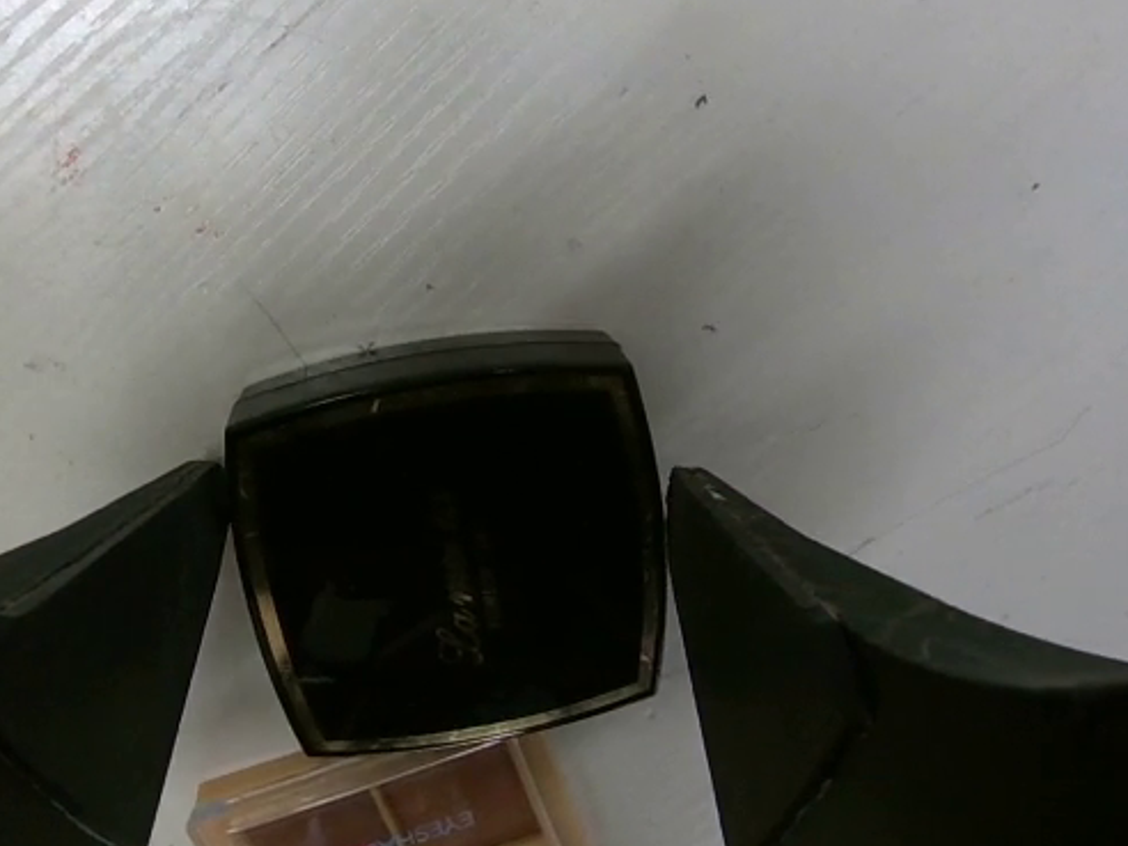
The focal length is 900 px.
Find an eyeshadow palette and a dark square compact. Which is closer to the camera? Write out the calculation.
Eyeshadow palette: at (432, 835), depth: about 17.2 cm
Dark square compact: at (448, 503), depth: about 13.7 cm
Comparison: 13.7 < 17.2
Closer: dark square compact
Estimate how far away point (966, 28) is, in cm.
14.0
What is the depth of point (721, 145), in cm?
14.2
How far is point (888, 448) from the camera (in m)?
0.163
